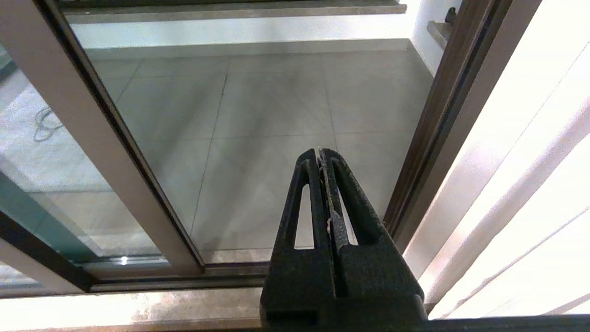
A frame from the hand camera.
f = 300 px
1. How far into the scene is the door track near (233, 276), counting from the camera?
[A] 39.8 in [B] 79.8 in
[A]
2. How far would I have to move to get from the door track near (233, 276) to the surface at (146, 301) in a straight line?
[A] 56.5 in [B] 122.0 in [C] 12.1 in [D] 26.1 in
[C]
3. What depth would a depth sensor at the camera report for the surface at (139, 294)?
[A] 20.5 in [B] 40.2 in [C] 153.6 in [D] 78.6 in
[B]
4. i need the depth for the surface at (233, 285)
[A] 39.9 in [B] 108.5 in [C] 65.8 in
[A]
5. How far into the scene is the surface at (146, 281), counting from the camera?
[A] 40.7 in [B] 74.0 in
[A]
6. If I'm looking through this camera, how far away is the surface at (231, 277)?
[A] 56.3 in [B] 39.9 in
[B]
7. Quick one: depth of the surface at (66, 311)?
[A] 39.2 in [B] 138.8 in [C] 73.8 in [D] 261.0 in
[A]
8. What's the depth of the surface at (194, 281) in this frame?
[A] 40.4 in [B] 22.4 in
[A]
